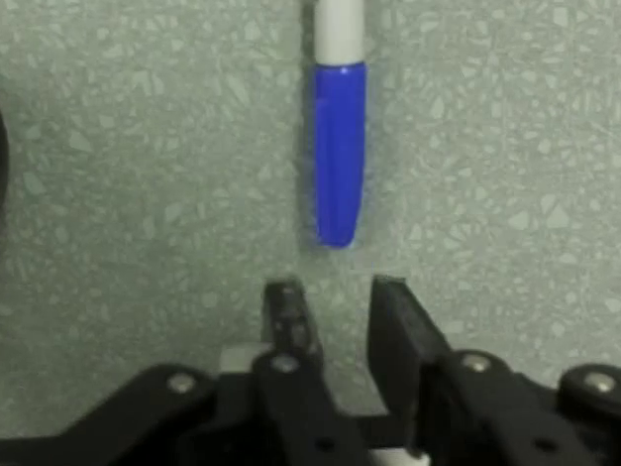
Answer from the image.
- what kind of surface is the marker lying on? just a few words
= a speckled greenish-grey surface
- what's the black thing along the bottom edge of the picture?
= it's the robot's gripper, with two fingers pointing up into view.
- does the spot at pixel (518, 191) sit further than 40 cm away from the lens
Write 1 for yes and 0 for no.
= 0
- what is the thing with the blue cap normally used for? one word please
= writing
